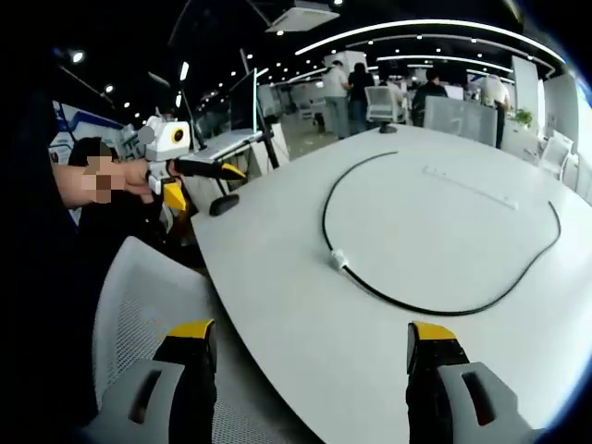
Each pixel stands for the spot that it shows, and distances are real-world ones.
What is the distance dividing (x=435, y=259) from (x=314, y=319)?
0.22 metres

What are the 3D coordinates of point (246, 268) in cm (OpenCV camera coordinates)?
(-12.1, 8.0, 39.1)

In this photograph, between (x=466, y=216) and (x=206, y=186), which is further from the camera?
(x=206, y=186)

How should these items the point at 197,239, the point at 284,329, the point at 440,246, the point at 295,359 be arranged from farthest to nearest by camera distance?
the point at 197,239, the point at 440,246, the point at 284,329, the point at 295,359

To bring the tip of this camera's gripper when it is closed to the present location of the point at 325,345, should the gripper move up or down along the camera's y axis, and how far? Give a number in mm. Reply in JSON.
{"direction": "down", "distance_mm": 87}

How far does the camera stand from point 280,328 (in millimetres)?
259

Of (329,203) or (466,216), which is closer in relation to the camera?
(466,216)

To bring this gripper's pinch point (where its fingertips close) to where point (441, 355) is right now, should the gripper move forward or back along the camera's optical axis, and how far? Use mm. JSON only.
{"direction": "back", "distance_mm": 71}

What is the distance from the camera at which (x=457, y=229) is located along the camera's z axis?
301mm

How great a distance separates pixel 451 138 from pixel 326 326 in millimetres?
1159

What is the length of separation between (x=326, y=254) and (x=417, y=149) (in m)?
0.71

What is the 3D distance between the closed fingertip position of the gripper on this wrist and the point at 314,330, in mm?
141

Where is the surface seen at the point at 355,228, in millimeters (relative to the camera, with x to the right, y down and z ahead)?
(106, -4, 400)

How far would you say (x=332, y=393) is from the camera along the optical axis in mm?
164

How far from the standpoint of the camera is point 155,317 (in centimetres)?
22.5

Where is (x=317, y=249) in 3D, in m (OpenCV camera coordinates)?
(0.025, 0.037, 0.380)

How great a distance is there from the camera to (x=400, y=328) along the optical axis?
20.7 cm

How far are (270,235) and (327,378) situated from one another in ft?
1.14

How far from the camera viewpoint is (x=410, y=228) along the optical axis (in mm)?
350

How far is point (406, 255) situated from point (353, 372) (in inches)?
8.13

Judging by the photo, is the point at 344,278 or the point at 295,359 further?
the point at 344,278

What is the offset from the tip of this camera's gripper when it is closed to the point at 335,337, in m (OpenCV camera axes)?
(0.036, 0.078, 0.102)

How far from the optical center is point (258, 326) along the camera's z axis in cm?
27.0

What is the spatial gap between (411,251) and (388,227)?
0.266 feet

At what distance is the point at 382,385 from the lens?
0.510ft

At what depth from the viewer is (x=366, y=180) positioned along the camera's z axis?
1.864 feet

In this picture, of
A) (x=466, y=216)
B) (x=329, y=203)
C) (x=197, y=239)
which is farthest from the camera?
(x=197, y=239)
